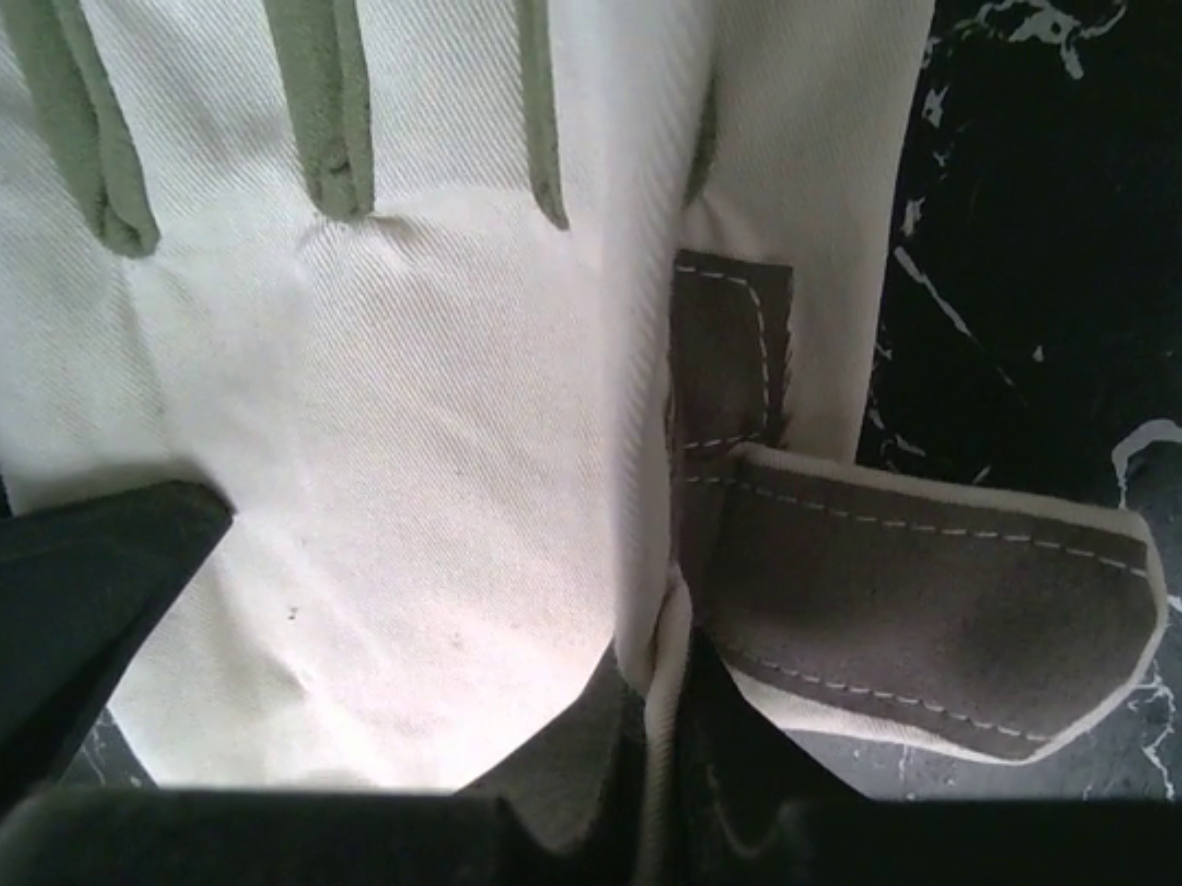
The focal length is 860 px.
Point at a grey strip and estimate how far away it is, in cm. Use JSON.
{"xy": [79, 114], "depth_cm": 11.7}
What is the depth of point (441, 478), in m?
0.140
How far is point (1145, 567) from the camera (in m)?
0.115
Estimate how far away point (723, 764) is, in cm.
8.6
